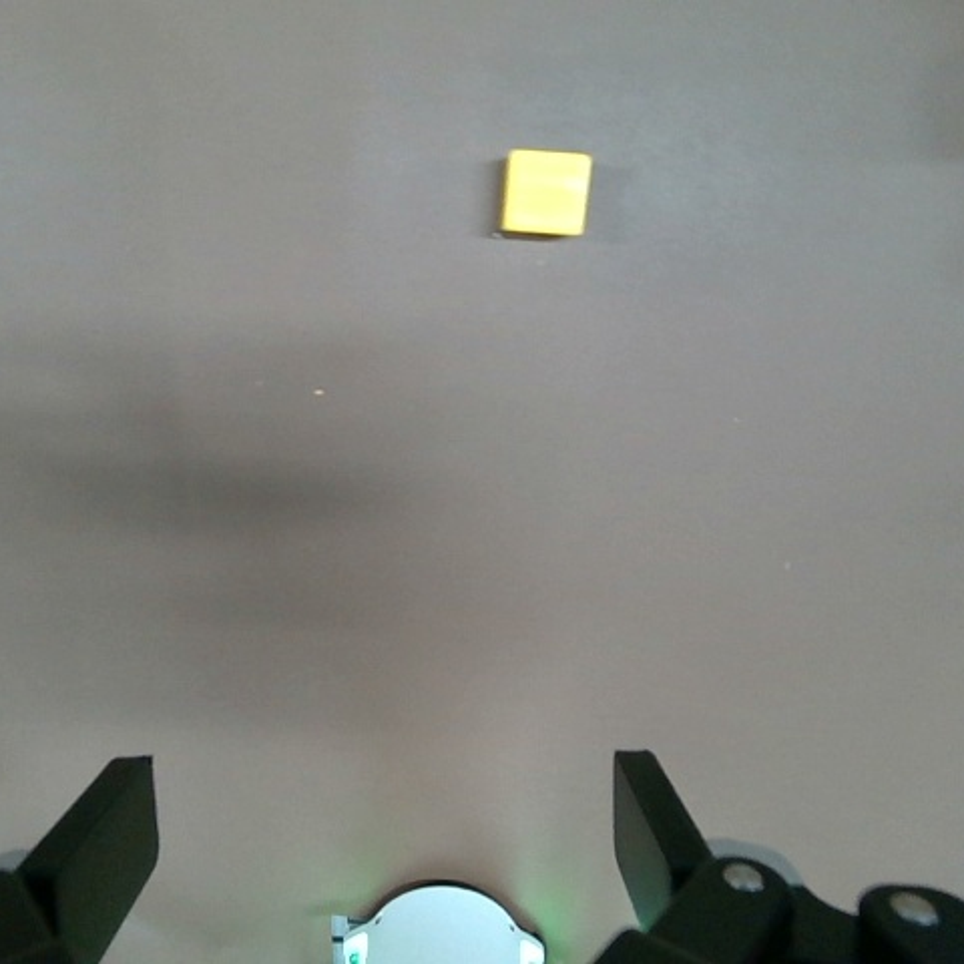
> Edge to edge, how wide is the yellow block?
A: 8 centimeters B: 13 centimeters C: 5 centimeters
C: 5 centimeters
